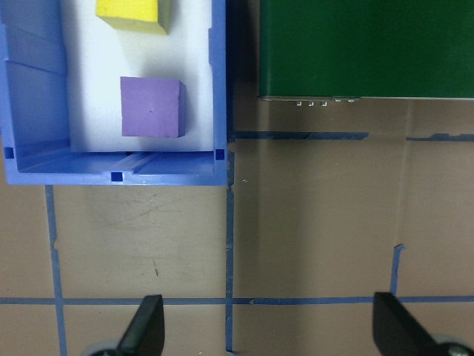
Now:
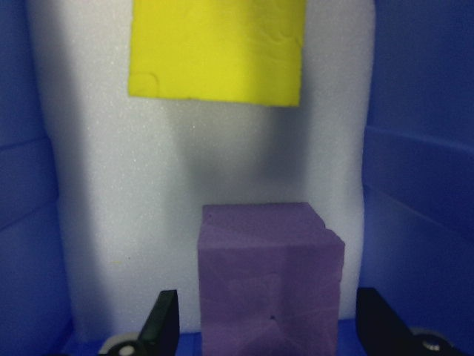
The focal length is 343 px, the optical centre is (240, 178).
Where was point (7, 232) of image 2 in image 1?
[46, 73]
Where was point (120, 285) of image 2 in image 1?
[93, 122]
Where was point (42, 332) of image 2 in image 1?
[56, 129]
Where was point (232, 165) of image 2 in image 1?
[149, 64]
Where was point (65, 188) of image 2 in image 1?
[70, 70]
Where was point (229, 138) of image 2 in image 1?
[147, 50]
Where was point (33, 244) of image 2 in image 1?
[55, 87]
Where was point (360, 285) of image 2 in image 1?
[213, 130]
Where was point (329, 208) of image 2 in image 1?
[196, 88]
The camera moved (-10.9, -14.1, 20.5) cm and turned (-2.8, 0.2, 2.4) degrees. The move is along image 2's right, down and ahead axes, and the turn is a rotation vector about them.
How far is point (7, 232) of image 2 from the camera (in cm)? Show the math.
Same point in image 1: (46, 73)
Lens distortion: small
Without the rotation = (46, 73) rotated by (2.8, -0.2, -2.4) degrees = (37, 63)
Parallax in y = 63 − 232 = -169 px
Pixels from centre = 63 − 178 = -115 px
Depth = (focal length × move down − pixels from centre × move ahead) / parallax = (343 × (-14.1) − (-115) × 20.5) / (-169) = (-4836.3 − (-2357.5)) / (-169) = -2478.8 / (-169) = 14.7 cm
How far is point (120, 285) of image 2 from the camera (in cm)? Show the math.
Same point in image 1: (93, 122)
Lens distortion: small
Without the rotation = (93, 122) rotated by (2.8, -0.2, -2.4) degrees = (88, 111)
Parallax in y = 111 − 285 = -174 px
Pixels from centre = 111 − 178 = -67 px
Depth = (focal length × move down − pixels from centre × move ahead) / parallax = (343 × (-14.1) − (-67) × 20.5) / (-174) = (-4836.3 − (-1373.5)) / (-174) = -3462.8 / (-174) = 19.9 cm
